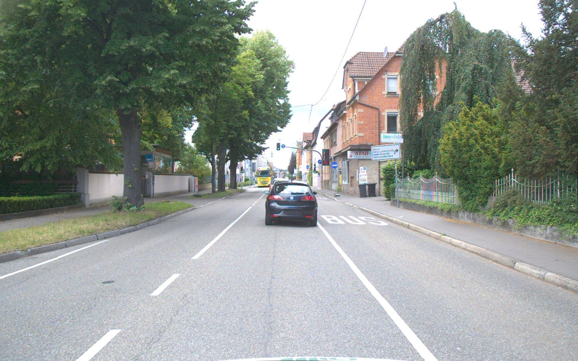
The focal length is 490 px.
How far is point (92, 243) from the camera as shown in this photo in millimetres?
12408

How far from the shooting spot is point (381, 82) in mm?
39690

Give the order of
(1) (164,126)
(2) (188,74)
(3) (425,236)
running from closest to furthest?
(3) (425,236) → (2) (188,74) → (1) (164,126)

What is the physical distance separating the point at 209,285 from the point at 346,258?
10.8ft

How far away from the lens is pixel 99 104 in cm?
1675

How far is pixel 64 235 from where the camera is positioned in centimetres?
1217

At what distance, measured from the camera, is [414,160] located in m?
32.4

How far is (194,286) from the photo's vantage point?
706 centimetres

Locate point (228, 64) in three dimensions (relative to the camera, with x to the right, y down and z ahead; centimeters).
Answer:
(-235, -388, 1756)

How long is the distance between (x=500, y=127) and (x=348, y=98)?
3015cm

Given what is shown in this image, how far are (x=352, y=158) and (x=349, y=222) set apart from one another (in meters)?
26.7

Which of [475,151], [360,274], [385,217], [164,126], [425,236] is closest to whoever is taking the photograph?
[360,274]

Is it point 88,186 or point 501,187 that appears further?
point 88,186

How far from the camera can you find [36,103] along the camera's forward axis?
21.3 m

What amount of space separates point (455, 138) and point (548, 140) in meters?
4.85

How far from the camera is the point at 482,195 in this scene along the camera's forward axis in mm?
15624

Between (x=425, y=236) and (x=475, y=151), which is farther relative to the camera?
(x=475, y=151)

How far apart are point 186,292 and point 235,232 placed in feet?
23.4

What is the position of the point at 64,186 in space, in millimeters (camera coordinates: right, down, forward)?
(-11232, 422, 23834)

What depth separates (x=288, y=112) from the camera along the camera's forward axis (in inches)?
2408

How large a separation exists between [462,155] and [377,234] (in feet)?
13.8

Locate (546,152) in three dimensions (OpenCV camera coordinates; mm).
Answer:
(5852, -563, 11255)
